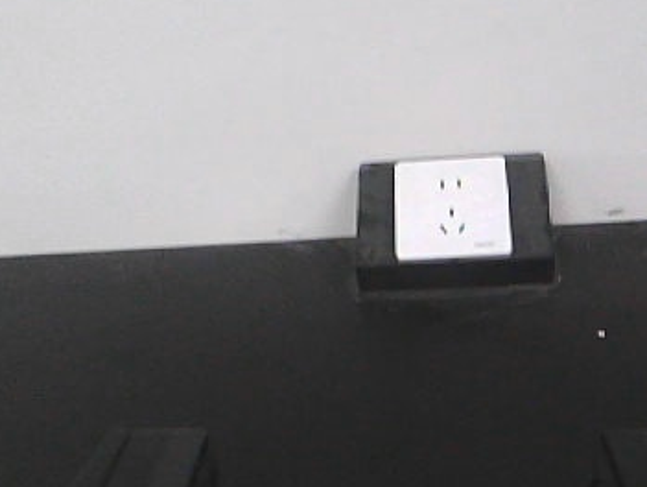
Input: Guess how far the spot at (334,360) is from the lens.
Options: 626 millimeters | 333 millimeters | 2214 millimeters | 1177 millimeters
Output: 626 millimeters
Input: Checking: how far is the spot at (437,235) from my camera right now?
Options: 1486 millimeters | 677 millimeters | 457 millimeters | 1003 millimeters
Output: 677 millimeters
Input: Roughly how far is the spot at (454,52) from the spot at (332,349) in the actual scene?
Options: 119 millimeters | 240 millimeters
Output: 240 millimeters
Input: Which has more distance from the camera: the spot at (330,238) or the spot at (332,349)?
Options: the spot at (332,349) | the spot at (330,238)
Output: the spot at (330,238)
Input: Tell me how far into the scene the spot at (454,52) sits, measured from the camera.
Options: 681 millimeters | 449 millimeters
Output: 681 millimeters
